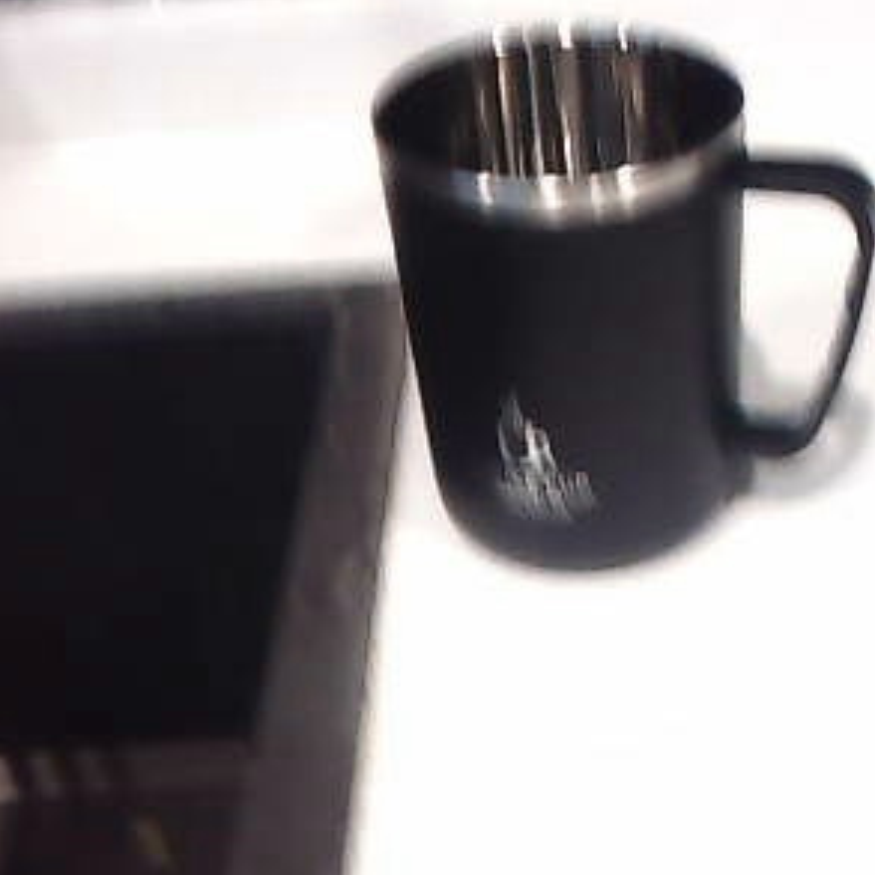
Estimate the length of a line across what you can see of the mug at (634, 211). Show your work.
True size ≈ 12.5 cm
Opposite edges: (604, 31), (689, 538)
Apparent size = √((689 − 604)² + (538 − 31)²) = 514 px
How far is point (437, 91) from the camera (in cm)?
31.9
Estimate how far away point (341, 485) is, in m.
0.376
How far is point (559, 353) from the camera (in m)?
0.301
